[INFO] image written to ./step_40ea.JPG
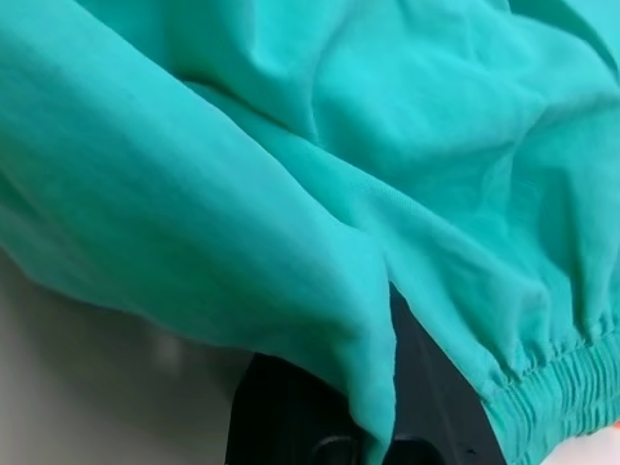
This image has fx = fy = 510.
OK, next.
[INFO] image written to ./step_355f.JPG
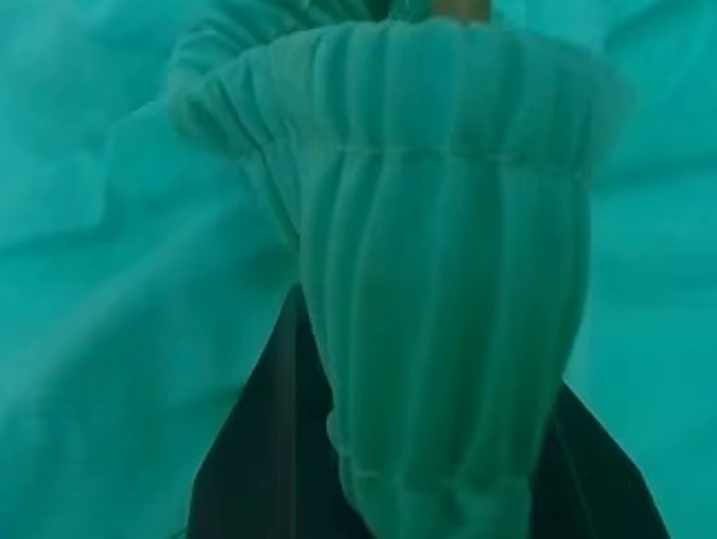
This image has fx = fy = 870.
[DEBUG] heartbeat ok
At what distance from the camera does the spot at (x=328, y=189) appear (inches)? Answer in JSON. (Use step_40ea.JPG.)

{"value_in": 3.4}

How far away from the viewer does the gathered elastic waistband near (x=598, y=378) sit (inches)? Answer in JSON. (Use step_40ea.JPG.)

{"value_in": 4.4}

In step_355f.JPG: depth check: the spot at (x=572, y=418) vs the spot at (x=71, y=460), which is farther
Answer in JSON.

{"value": "spot at (x=71, y=460)"}

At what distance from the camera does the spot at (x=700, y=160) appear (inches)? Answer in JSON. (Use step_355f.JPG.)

{"value_in": 6.0}

